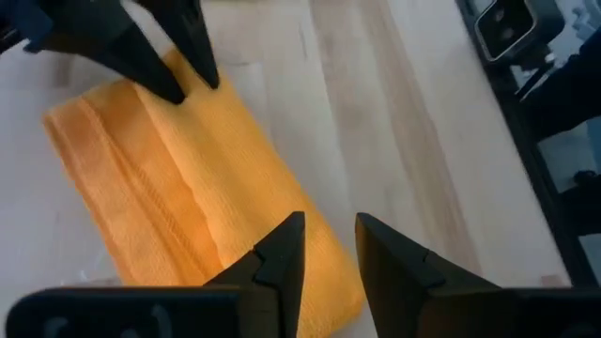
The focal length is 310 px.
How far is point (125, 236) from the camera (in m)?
0.17
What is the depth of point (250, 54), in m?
0.23
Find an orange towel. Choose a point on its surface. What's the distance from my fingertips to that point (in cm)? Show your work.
Where the fingertips would meet: pixel (331, 224), depth ≈ 11.0 cm
Orange towel: pixel (188, 207), depth ≈ 18.3 cm
Forward = object depth - fingertip depth = 18.3 - 11.0 = 7.3 cm
Right of the fingertips ≈ -7.9 cm
Down from the fingertips ≈ 0.2 cm
Distance = √(forward² + right² + down²) = √(7.3² + (-7.9)² + 0.2²) = 10.8 cm
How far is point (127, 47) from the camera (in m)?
0.18
